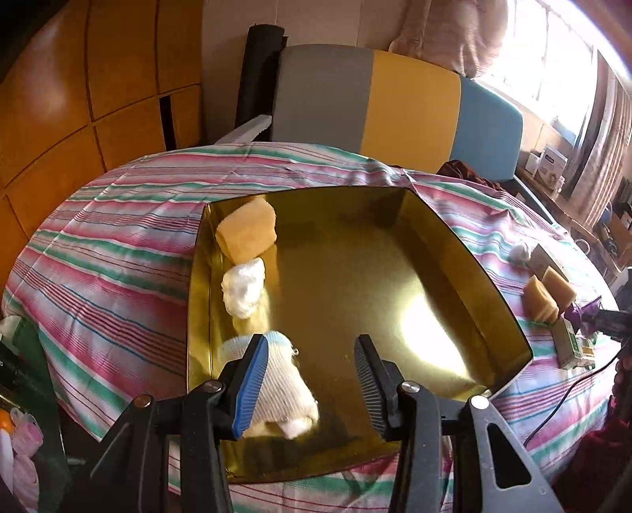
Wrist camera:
- How much larger is the depth of the surface at 268,123 than that of the surface at 409,374?
- 24.3 in
- How far is it from the surface at 503,328 over to the surface at 269,136?
- 39.3 in
- Would you say the surface at 269,136 is behind the surface at 350,108, depth-wise, from the camera's view? Answer yes or no.
- yes
- What is the depth value of the surface at 302,392?
- 5.2 in
- Is the surface at 270,421 nearer than 3 in to the camera or not? Answer yes or no.
- no
